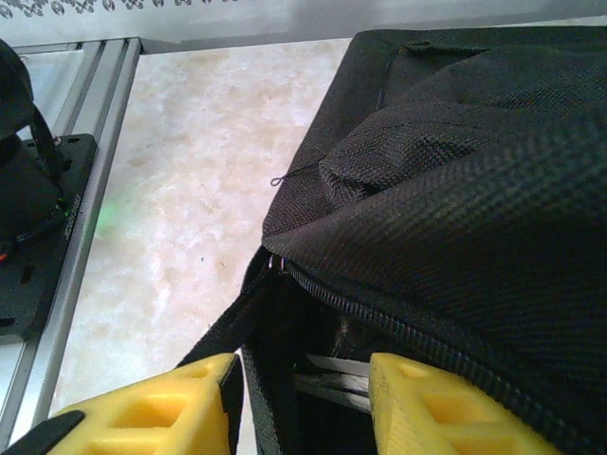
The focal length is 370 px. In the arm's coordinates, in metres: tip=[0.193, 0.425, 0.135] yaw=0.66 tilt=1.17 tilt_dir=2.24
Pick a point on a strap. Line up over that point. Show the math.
Strap: pixel (242, 318)
Going straight down, the gripper lands: below the image
Gap right in the image ≈ -0.019 m
Gap up in the image ≈ 0.018 m
Image right, in the arm's axes = (cos(yaw), sin(yaw)) = (cos(0.66), sin(0.66)) = (0.790, 0.613)
Image up, in the arm's axes = (-sin(yaw), cos(yaw)) = (-0.613, 0.790)
Move = gap right * image right + gap up * image up = -0.019 * (0.790, 0.613) + 0.018 * (-0.613, 0.790) = (-0.026, 0.003) m
Target = tip + move = (0.193, 0.425) + (-0.026, 0.003) = (0.167, 0.428) m
Distance to move = sqrt((-0.026)^2 + 0.003^2) = 0.026 m
Lined up before moving (within 0.02 m)? 0.026 >= 0.02, so no
